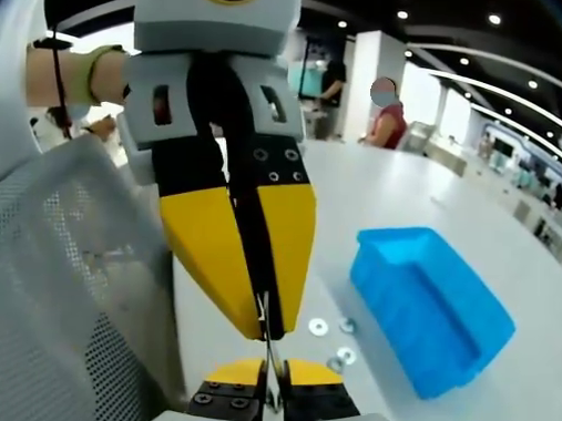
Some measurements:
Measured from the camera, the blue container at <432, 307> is 20.3 centimetres away.
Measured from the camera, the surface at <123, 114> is 6.6 centimetres away.
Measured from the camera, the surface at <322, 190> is 43.3 centimetres away.
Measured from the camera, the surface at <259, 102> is 9.2 centimetres away.
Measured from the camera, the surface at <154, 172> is 6.6 centimetres away.
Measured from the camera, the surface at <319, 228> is 31.5 centimetres away.
